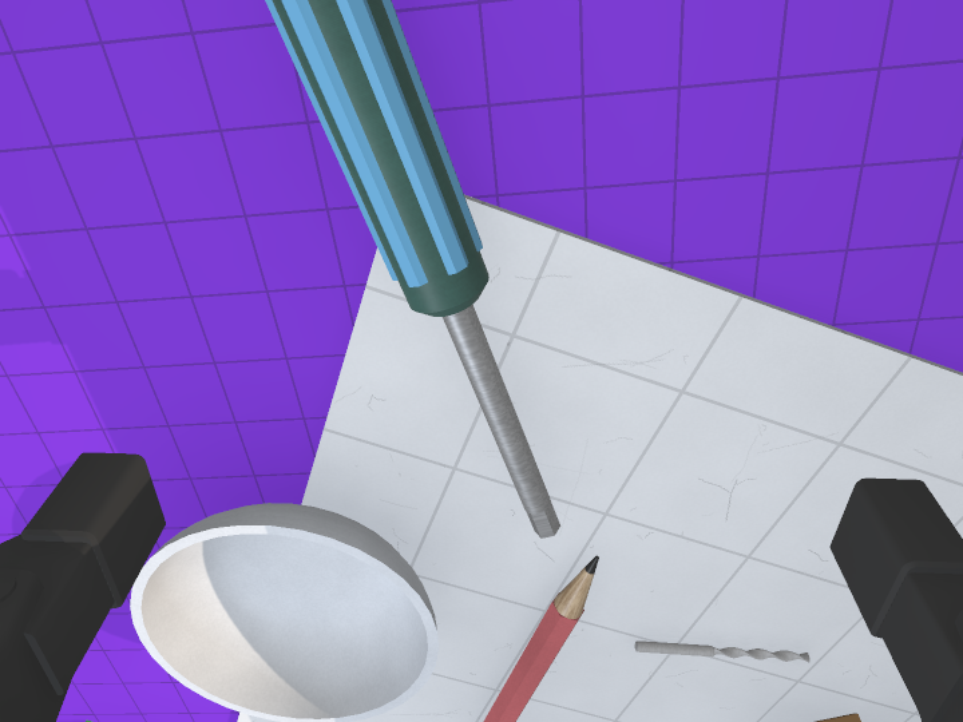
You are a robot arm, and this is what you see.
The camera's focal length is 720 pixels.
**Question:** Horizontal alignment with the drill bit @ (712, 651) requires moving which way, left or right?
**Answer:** Right.

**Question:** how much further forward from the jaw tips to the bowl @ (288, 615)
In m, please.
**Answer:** Something like 0.069 metres.

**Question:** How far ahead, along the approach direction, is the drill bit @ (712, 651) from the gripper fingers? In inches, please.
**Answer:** 2.7 inches forward.

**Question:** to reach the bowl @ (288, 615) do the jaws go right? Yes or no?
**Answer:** no

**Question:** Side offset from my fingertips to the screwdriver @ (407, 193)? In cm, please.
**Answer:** 1.8 centimetres to the left, roughly.

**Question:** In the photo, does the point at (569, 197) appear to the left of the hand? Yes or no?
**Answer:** no

